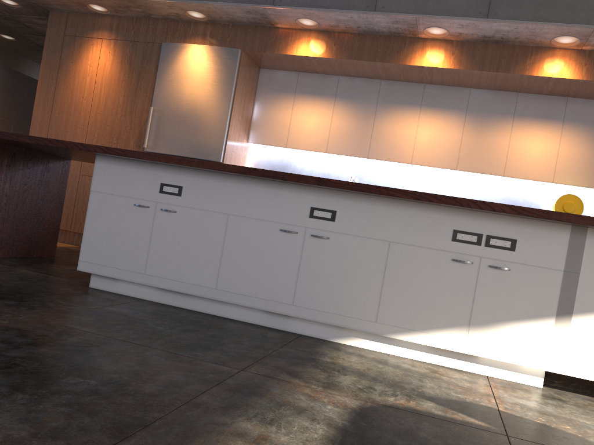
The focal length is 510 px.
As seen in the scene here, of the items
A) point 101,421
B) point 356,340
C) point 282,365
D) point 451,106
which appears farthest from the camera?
point 451,106

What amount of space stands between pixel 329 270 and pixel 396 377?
80 centimetres

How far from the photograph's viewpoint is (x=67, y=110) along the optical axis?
239 inches

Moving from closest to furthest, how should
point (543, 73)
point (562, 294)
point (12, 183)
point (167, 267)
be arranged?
point (562, 294) → point (167, 267) → point (12, 183) → point (543, 73)

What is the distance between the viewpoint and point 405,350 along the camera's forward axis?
3.03 metres

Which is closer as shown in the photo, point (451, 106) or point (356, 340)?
point (356, 340)

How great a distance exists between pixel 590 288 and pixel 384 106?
3505mm

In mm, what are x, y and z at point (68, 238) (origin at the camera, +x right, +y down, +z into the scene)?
(-2953, 56, 6065)

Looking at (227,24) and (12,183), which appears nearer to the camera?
(12,183)

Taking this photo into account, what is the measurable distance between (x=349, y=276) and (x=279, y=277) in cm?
44

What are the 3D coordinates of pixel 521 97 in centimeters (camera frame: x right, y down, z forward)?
(213, -143, 538)

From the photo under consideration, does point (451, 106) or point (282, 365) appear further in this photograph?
point (451, 106)

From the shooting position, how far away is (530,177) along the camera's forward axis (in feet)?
17.5

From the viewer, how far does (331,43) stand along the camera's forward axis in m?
5.33

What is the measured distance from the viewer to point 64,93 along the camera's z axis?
608 centimetres

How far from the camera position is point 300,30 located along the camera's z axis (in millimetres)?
5415

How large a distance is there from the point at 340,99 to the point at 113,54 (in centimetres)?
269

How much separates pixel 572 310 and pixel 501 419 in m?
0.91

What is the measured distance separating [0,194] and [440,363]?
3575 mm

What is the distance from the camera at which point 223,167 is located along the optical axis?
3.15 m

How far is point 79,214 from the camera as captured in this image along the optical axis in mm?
5974

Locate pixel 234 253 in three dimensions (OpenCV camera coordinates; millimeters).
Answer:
(-535, 125, 3239)

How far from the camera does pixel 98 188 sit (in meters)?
3.49
